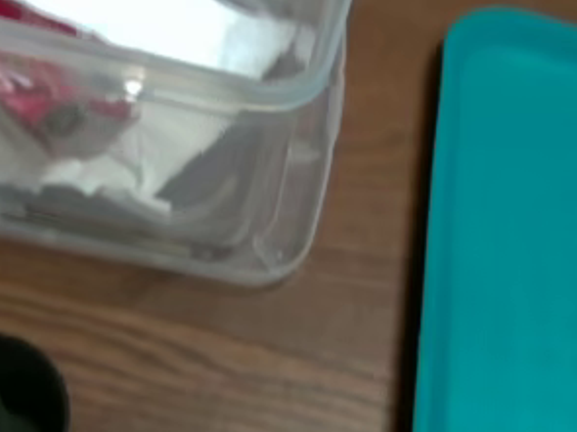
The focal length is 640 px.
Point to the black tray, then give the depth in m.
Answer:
(28, 393), 0.187 m

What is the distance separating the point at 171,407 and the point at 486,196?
16.4 cm

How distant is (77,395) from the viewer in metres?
0.211

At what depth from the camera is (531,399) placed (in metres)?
0.234

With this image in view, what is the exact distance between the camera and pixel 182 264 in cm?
23.7

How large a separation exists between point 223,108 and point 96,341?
0.106 meters

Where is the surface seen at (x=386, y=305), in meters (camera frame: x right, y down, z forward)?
(0.038, 0.035, 0.248)

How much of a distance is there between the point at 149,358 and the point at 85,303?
0.101 feet

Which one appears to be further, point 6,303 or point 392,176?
point 392,176

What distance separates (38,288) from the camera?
0.229 m

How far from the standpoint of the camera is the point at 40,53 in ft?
0.510

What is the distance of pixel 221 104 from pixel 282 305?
0.104 m

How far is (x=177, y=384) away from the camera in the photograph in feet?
0.718

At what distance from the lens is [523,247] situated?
0.273 meters

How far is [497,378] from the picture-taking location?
23.6cm

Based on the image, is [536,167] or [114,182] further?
[536,167]

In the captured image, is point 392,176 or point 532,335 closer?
point 532,335

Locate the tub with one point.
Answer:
(274,129)

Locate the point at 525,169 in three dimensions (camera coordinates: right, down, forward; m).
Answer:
(0.114, -0.023, 0.299)
